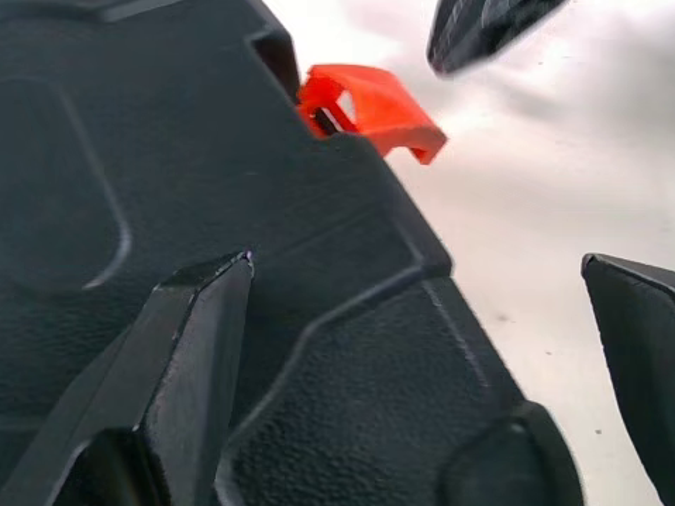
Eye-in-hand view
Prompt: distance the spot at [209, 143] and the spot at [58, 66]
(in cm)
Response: 4.2

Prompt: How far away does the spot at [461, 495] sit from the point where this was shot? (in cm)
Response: 8.8

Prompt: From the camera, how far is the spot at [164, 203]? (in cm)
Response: 11.1

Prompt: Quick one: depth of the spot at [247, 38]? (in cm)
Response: 13.7

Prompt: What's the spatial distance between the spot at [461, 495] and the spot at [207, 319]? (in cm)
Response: 4.9

